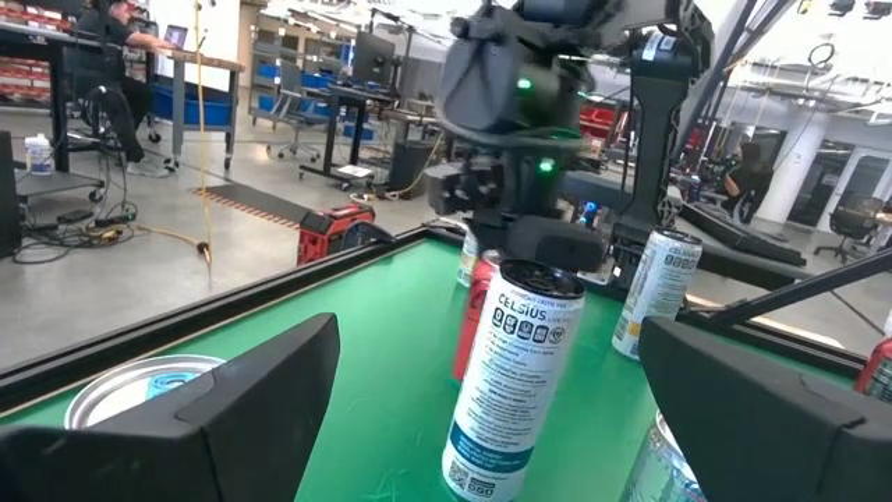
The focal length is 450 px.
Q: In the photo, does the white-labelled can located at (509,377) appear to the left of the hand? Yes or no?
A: no
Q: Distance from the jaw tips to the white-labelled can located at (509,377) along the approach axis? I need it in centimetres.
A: 12.1
